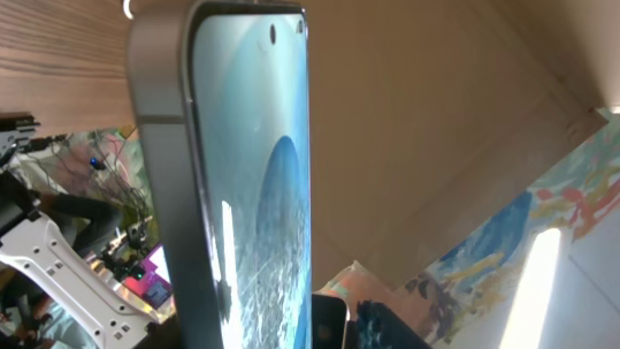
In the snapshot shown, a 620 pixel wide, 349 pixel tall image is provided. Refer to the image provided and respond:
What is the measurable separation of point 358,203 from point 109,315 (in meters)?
0.62

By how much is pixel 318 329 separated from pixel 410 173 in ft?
2.36

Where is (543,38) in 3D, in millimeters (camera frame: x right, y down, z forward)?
(472, -275, 781)

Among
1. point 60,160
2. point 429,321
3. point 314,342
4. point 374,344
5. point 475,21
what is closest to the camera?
point 374,344

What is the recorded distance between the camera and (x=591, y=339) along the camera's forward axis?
7.532 ft

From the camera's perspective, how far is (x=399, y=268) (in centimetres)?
94.9

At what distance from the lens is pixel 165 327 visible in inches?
2.83

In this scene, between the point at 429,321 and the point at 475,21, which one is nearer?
the point at 475,21

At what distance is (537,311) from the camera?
236.3cm

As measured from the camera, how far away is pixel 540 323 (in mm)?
2355

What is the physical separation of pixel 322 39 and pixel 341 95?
5.09 inches

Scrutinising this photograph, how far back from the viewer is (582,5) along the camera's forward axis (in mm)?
630

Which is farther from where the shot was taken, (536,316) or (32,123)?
(536,316)

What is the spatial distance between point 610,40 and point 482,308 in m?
2.39

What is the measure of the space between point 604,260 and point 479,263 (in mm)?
711

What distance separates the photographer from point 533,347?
2.35 metres

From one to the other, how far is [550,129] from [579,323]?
85.19 inches

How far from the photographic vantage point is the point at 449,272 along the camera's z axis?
2615 mm

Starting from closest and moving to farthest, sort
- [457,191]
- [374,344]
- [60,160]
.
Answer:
1. [374,344]
2. [457,191]
3. [60,160]

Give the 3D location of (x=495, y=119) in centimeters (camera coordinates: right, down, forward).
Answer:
(41.2, -12.3, 85.4)

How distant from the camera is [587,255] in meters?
2.45

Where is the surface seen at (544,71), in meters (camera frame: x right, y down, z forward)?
(0.502, -0.219, 0.825)

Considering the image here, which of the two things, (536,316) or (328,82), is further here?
(536,316)
